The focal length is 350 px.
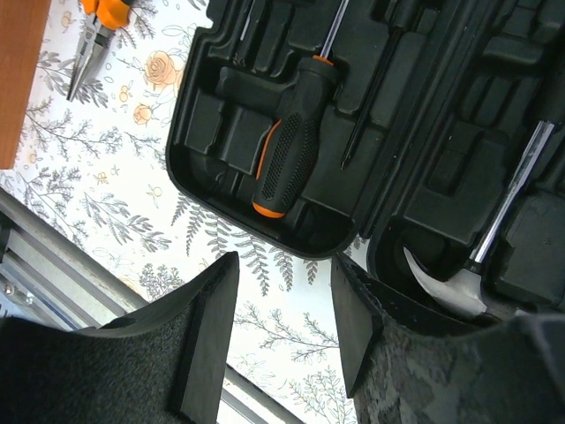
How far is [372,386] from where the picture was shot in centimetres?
7.7

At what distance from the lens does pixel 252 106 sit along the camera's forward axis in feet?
0.765

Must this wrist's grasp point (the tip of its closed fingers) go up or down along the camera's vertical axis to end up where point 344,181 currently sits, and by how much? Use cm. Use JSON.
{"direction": "up", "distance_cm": 3.9}

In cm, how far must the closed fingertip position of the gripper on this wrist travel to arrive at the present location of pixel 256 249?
10.6

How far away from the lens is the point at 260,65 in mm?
217

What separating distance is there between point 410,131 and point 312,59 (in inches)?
2.71

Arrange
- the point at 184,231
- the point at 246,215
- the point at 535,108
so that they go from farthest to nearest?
the point at 184,231
the point at 246,215
the point at 535,108

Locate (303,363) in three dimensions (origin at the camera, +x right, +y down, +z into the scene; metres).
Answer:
(0.012, 0.105, 0.244)

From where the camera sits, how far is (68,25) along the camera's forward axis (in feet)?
1.016

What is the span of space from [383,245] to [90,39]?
283mm

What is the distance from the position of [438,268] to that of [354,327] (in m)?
0.109

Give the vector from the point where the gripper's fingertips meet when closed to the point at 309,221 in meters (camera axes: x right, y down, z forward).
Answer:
(0.016, -0.015, 0.072)

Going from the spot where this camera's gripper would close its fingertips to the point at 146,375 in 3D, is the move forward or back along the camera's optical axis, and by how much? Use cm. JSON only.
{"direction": "back", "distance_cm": 9.5}

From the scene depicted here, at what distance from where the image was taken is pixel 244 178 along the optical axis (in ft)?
0.785

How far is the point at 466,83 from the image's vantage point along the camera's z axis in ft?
0.596

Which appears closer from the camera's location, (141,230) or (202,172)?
(202,172)

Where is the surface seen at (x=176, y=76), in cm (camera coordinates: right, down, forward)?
(-8.6, -11.0, 27.0)

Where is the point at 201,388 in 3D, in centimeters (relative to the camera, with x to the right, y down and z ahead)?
(-2.1, 4.4, 8.7)

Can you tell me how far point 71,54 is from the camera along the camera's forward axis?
0.310m

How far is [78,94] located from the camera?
0.311m

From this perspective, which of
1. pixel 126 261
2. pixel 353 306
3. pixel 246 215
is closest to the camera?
pixel 353 306

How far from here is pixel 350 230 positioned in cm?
19.5

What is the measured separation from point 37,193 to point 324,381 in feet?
1.055

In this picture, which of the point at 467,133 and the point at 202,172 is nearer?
the point at 467,133

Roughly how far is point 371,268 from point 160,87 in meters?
0.215

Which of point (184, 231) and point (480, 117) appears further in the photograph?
point (184, 231)
